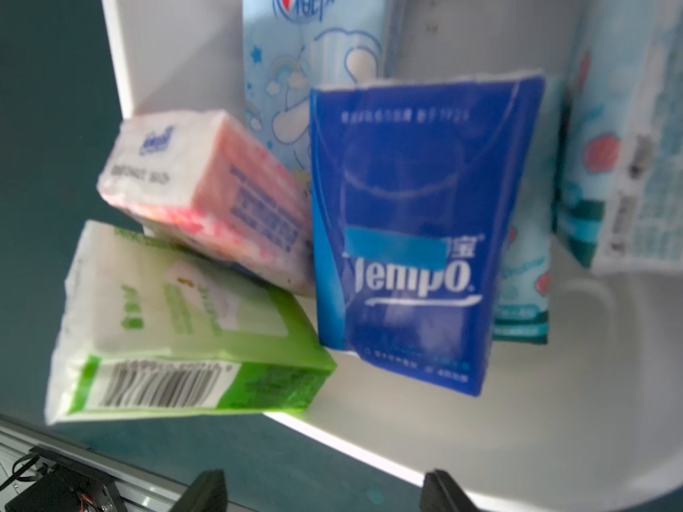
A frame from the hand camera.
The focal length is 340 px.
Which side of the dark blue packet at (418, 152), right or left in the camera view, faces away from the green packet at (180, 339)? Answer: right
If a spotlight sweeping sideways lit the green packet at (180, 339) first and then the dark blue packet at (418, 152), which way was it moving, right or left? Answer: right
